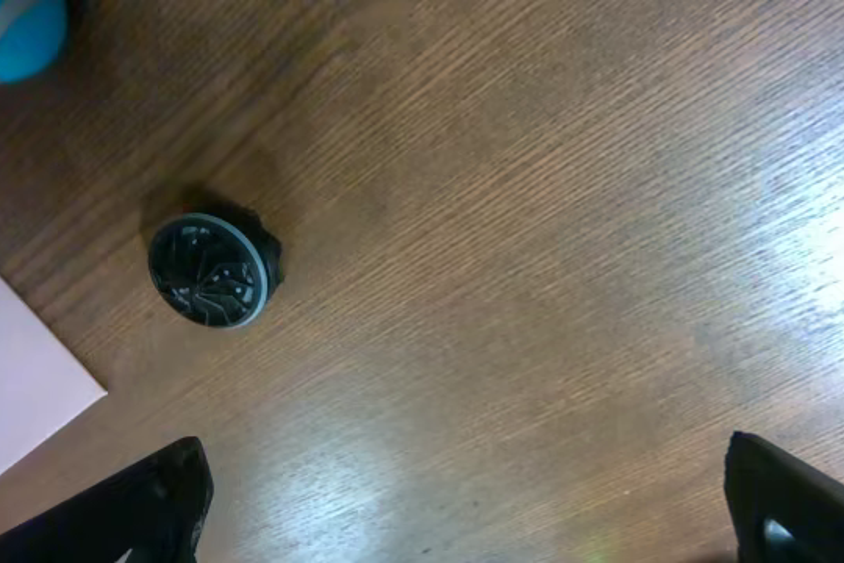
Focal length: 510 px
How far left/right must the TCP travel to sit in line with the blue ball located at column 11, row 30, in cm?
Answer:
14.7 centimetres to the left
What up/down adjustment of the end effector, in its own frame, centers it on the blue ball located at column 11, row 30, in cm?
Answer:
7.7 centimetres up
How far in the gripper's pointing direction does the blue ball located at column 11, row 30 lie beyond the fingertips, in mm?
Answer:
about 113 millimetres
